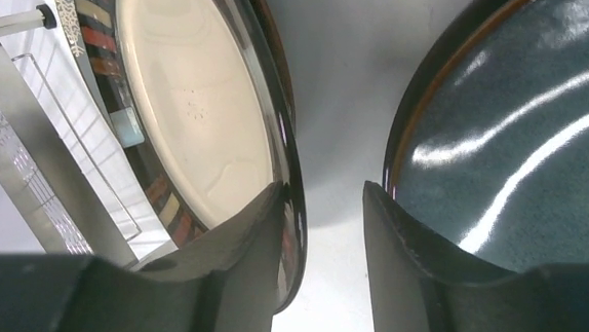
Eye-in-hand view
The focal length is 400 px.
Q1. What side-to-side motion aligns the claw with the teal glazed plate near x=529, y=119?
A1. Something like 6.4 centimeters right.

Q2. What left-right shift would put the TCP in line with the glossy round dark-rimmed cream plate near x=192, y=98?
A2. 7.8 centimeters left, roughly.

Q3. Would a 5.6 centimeters advance of the TCP along its approach vector fall short of the glossy round dark-rimmed cream plate near x=192, y=98? Return a boolean.
A3. true

